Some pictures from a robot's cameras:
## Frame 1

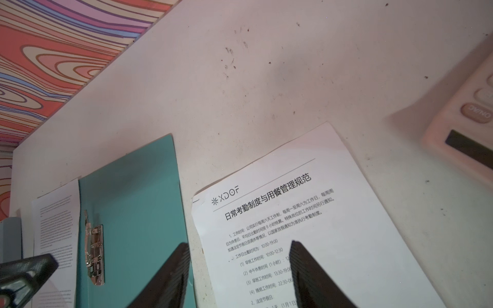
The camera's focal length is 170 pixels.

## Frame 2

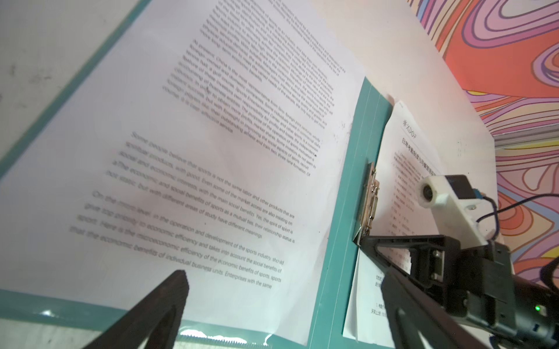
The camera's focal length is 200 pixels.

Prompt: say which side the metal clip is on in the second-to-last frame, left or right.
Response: left

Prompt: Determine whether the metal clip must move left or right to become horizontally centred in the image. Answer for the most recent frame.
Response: left

